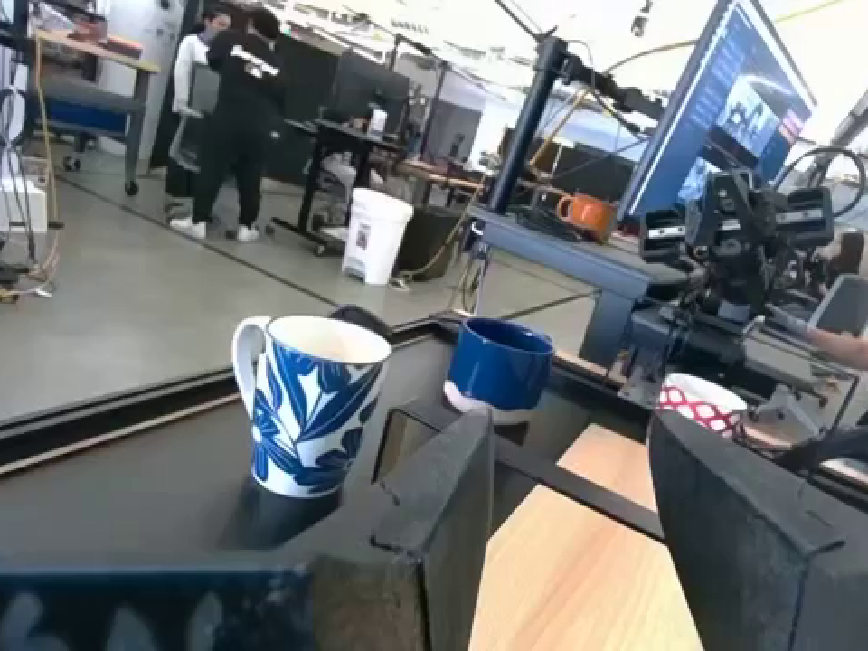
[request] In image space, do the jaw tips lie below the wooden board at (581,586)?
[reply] No.
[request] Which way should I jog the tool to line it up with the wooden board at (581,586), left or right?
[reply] Pretty sure it's right.
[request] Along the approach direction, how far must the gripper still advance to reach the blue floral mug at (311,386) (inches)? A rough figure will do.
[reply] Approximately 9 inches.
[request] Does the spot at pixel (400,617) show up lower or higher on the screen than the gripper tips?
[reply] The spot at pixel (400,617) is lower in the camera image.
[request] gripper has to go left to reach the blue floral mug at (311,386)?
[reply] Yes.
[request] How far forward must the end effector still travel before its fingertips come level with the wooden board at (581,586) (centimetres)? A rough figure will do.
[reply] 16 centimetres from the fingertips.
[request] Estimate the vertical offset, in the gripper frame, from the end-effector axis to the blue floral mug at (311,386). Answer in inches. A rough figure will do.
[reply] It's 4 inches down in the gripper's frame.
